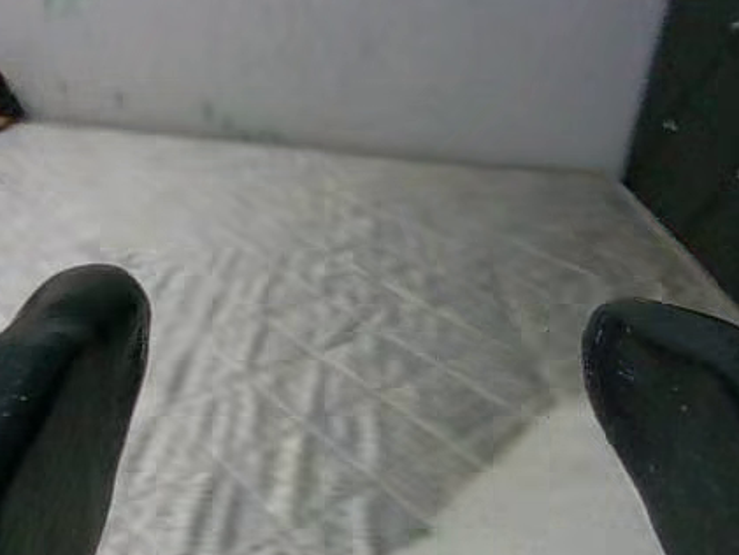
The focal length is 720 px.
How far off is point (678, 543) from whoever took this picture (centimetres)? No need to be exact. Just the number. 9
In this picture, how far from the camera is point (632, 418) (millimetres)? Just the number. 93
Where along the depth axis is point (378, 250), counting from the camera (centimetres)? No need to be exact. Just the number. 104
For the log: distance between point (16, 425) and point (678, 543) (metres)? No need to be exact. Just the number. 0.07
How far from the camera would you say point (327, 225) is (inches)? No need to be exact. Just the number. 43
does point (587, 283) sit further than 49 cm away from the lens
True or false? True.
